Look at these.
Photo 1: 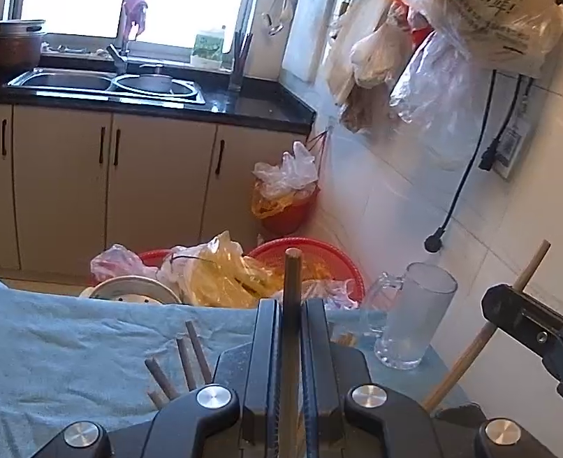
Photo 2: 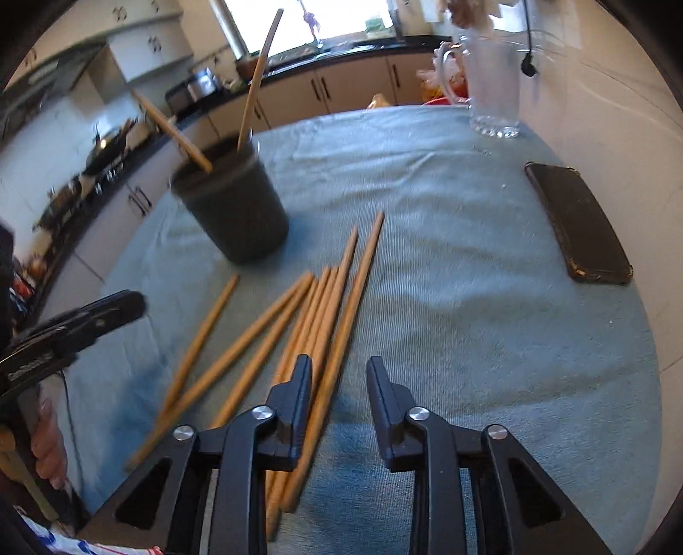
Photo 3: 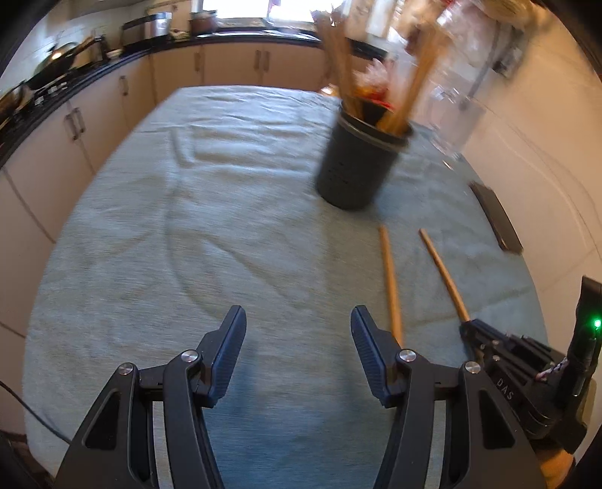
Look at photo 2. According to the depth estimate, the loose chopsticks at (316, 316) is 179 millimetres from the camera.
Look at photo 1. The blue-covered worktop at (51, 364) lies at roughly 463 millimetres from the camera.
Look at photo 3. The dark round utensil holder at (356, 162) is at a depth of 193 millimetres.
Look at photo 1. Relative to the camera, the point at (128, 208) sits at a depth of 1509 millimetres.
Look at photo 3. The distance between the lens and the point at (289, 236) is 211 millimetres.
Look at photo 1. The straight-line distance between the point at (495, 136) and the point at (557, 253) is 241 millimetres.
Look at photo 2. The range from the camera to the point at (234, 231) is 202 millimetres.
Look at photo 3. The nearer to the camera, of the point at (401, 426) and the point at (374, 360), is the point at (401, 426).
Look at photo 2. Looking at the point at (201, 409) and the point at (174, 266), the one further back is the point at (174, 266).
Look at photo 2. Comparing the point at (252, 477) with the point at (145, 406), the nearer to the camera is the point at (252, 477).
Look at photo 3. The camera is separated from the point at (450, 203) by 301 millimetres.
